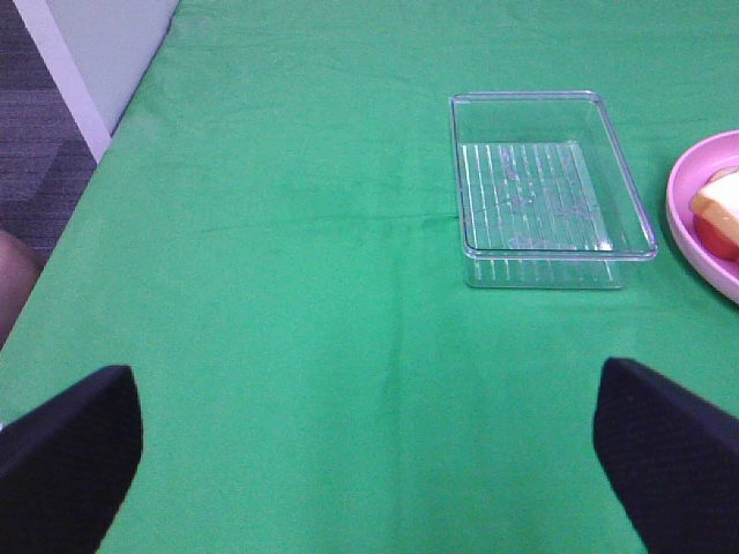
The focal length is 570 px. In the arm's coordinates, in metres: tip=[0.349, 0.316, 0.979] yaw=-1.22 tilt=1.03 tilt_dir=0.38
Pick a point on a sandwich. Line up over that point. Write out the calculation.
Sandwich: at (721, 208)
Going straight down, the gripper lands: below the picture
Gap right in the picture ~ 0.272 m
Gap up in the picture ~ 0.255 m
Picture right, in the arm's axes = (cos(yaw), sin(yaw)) = (cos(-1.22), sin(-1.22)) = (0.344, -0.939)
Picture up, in the arm's axes = (-sin(yaw), cos(yaw)) = (0.939, 0.344)
Move = gap right * picture right + gap up * picture up = 0.272 * (0.344, -0.939) + 0.255 * (0.939, 0.344) = (0.333, -0.168) m
New position = tip + move = (0.349, 0.316) + (0.333, -0.168) = (0.682, 0.148) m
Distance to move = sqrt(0.333**2 + (-0.168)**2) = 0.373 m
Already lined up (within 0.02 m)? 0.373 >= 0.02, so no
